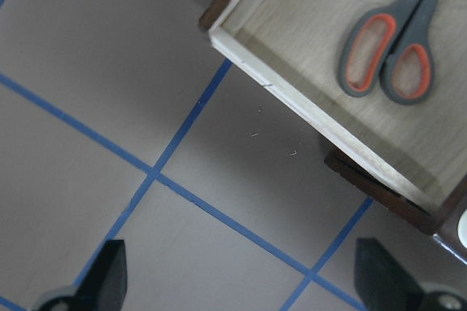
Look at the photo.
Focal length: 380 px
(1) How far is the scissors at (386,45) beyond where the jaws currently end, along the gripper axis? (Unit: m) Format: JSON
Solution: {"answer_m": 0.151}
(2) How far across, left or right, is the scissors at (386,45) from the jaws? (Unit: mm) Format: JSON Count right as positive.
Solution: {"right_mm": 129}
